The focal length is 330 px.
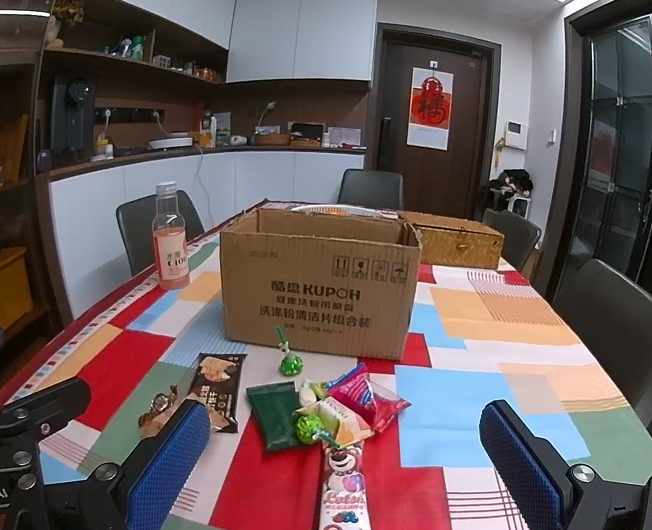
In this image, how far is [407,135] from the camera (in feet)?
8.15

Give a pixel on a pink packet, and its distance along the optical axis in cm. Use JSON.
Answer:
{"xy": [367, 401], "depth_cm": 29.9}

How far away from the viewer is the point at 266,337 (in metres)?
0.41

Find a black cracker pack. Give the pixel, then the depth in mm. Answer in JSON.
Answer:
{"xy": [220, 390], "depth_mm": 315}

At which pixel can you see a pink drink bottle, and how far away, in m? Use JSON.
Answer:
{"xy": [170, 240], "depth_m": 0.546}

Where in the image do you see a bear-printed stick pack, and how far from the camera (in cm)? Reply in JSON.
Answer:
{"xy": [346, 492], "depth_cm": 21.1}

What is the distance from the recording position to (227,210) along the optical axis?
2205 mm

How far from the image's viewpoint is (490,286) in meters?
0.66

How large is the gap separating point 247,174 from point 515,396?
224.6 centimetres

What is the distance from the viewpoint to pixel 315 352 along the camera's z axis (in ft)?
1.36

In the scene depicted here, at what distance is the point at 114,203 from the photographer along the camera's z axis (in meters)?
1.10

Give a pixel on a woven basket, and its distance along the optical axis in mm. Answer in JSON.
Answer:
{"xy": [458, 245], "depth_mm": 752}

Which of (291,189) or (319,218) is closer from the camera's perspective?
(319,218)

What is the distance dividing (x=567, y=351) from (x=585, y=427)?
18.3cm

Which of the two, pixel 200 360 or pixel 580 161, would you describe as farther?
pixel 580 161

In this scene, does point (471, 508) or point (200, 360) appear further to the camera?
point (200, 360)

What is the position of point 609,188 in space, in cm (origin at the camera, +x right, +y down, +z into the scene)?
(150.5, -47.8, 126.0)

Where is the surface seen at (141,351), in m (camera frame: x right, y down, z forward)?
(-0.253, 0.110, 0.390)

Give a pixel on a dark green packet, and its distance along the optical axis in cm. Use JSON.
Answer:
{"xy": [276, 414], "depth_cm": 29.6}

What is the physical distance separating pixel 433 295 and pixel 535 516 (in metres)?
0.57

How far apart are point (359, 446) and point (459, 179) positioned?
266.1cm

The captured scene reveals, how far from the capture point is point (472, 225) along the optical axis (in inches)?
32.58

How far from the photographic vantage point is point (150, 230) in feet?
3.25
